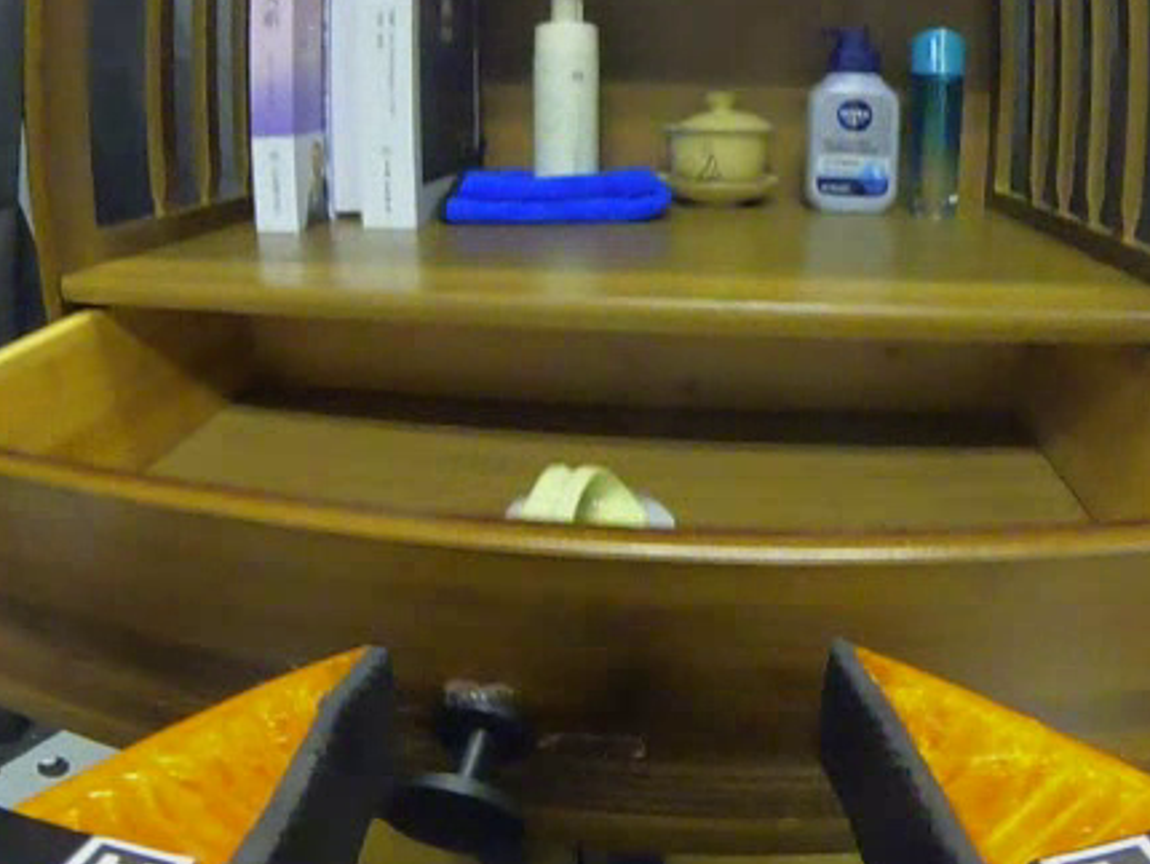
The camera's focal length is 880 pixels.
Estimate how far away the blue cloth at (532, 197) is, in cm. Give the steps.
Actual size: about 13.8 cm
Edge pixels: (445, 199), (672, 195)
Size in the image = sqrt((672 - 445)^2 + (199 - 195)^2) = 227 px
Depth = focal length * actual size / size in the image = 880 * 13.8 / 227 = 53.5 cm
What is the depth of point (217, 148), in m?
0.509
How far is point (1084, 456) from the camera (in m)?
0.372
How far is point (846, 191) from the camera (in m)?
0.570
